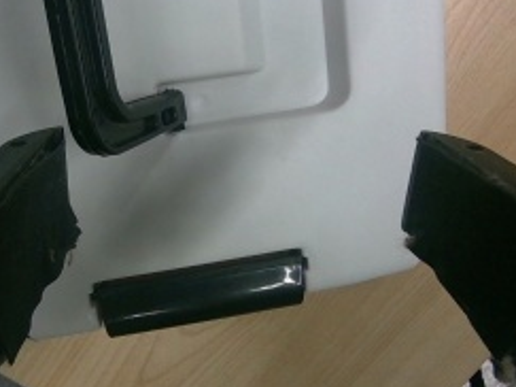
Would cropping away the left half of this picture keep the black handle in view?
No.

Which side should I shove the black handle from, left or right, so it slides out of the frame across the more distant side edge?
Left.

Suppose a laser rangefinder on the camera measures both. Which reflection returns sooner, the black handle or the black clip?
The black handle.

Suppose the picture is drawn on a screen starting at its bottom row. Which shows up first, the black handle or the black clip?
The black clip.

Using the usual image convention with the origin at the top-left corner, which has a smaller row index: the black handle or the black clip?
The black handle.

